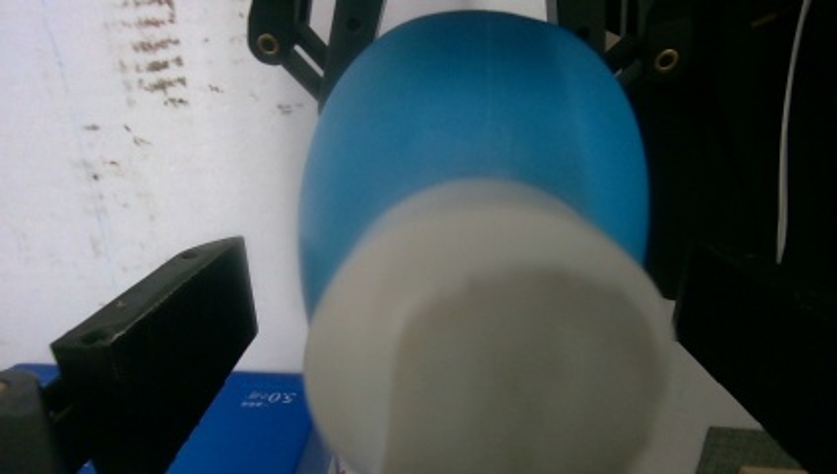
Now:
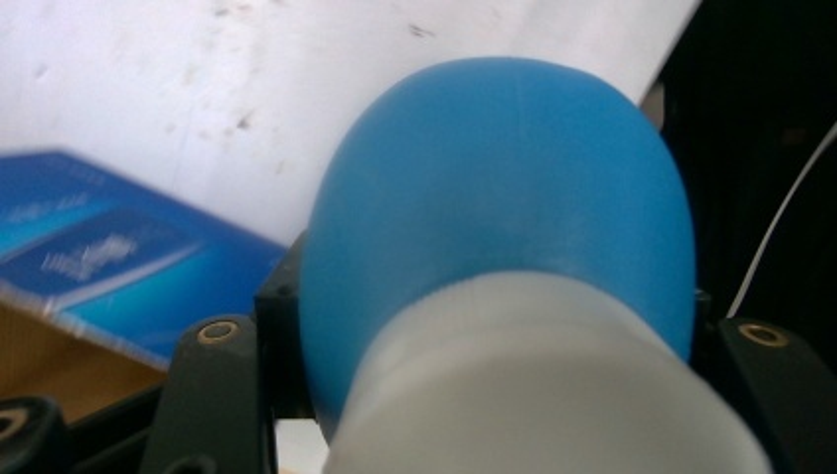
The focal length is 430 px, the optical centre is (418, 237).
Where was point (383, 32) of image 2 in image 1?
[253, 125]
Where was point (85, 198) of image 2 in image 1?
hidden
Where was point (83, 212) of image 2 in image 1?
hidden
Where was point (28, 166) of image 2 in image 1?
out of view
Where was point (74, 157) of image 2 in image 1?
[31, 366]
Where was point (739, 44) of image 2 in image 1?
out of view
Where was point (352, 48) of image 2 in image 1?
[231, 154]
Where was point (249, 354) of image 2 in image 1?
on the gripper
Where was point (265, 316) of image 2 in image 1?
on the gripper
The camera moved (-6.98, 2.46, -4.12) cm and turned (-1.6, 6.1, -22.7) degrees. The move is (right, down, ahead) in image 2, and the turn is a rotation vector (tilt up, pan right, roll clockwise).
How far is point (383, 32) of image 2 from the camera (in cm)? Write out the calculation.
In image 1: (253, 125)
Lens distortion: small
Without the rotation = (253, 125) rotated by (1.6, -6.1, 22.7) degrees = (260, 40)
Parallax in x = 260 − 383 = -123 px
Pixels from centre = 260 − 418 = -158 px
Depth = (focal length × move right − pixels from centre × move ahead) ÷ parallax = (430 × (-6.98) − (-158) × (-4.12)) ÷ (-123) = (-3001.4 − 650.96) ÷ (-123) = -3652.36 ÷ (-123) = 29.7 cm
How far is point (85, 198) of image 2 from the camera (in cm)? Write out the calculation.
In image 1: hidden, so can't triangulate
Estimated depth ≈ 28.6 cm
